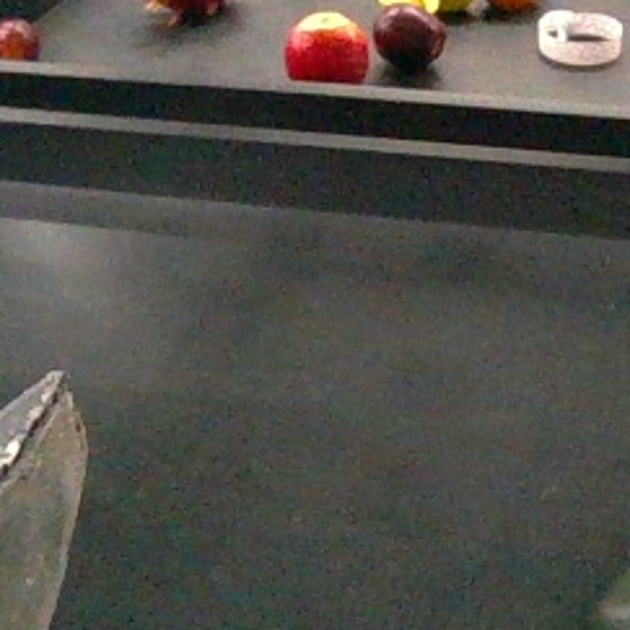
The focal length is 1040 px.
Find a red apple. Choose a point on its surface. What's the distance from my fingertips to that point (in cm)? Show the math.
Where the fingertips would meet: at (479, 400), depth ~ 10.0 cm
Red apple: at (325, 50), depth ~ 112.5 cm
Forward = object depth - fingertip depth = 112.5 - 10.0 = 102.5 cm
Right of the fingertips ~ -8.7 cm
Down from the fingertips ~ -15.1 cm
Straight-line distance = sqrt(forward**2 + right**2 + down**2) = sqrt(102.5**2 + (-8.7)**2 + (-15.1)**2) = 104.0 cm
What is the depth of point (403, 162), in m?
0.905
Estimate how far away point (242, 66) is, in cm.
119.9
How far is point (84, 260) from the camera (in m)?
0.880
